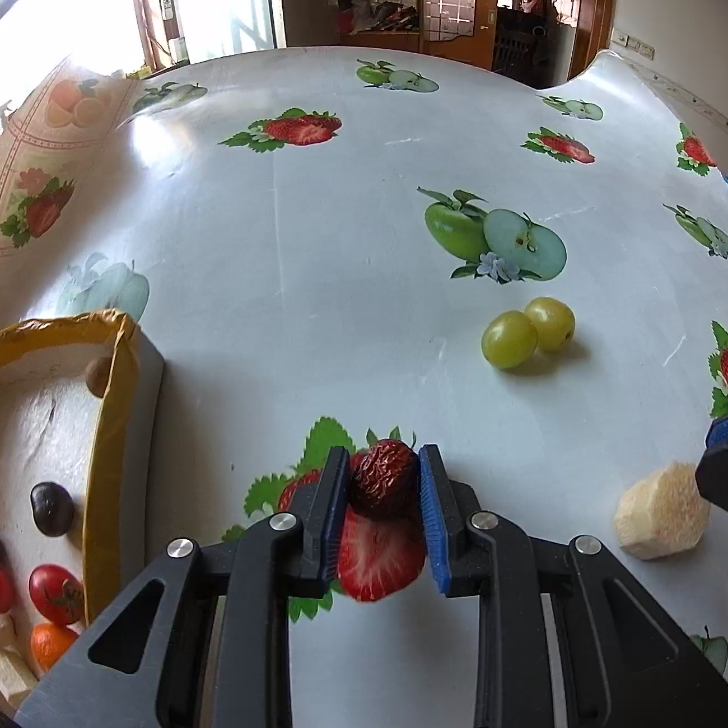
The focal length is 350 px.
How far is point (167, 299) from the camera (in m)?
0.158
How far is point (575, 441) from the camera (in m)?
0.129
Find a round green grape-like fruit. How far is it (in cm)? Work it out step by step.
Location: (509, 340)
Endpoints: (492, 320), (525, 360)
Apparent span = √((525 - 492)² + (360 - 320)²) = 52 px
True span ≈ 2.2 cm
Distance from the camera = focal length × true span / apparent span = 350 × 2.2 / 52 = 14.8 cm
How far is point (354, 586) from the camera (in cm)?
10.5
